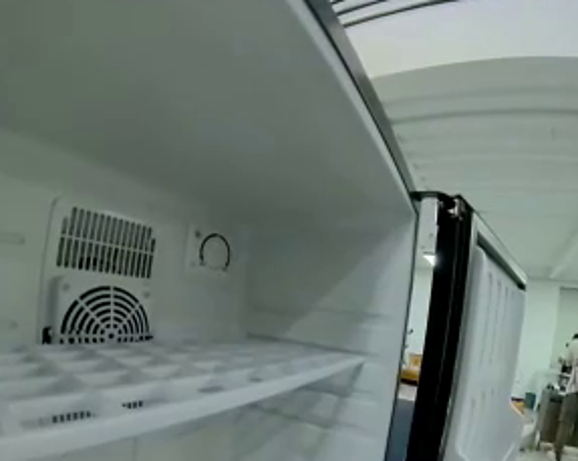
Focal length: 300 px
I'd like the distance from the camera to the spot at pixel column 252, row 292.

36.8 cm.

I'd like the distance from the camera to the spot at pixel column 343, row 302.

30.7 cm.

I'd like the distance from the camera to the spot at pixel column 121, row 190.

26.1 cm.

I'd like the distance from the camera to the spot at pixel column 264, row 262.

36.8 cm.

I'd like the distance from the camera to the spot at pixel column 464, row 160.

248.1 cm.

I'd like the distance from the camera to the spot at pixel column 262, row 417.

31.7 cm.

